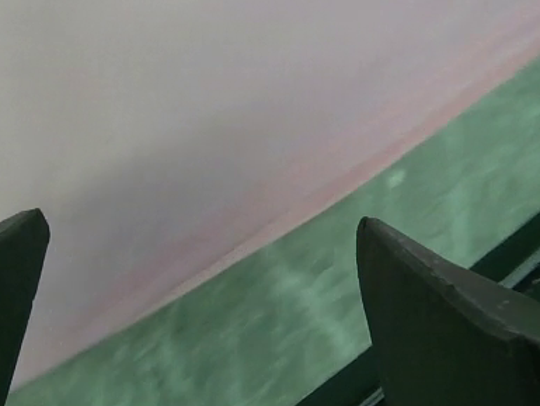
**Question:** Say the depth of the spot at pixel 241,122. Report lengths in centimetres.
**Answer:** Looks like 26.7 centimetres.

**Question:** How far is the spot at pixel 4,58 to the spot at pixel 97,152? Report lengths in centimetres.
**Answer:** Around 5.5 centimetres, point to point.

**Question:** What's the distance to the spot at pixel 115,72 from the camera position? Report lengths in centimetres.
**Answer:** Roughly 23.8 centimetres.

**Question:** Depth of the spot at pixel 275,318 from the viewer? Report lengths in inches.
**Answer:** I'd say 11.1 inches.

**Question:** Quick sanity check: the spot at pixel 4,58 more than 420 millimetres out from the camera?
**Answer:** no

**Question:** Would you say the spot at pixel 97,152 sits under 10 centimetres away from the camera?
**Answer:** no

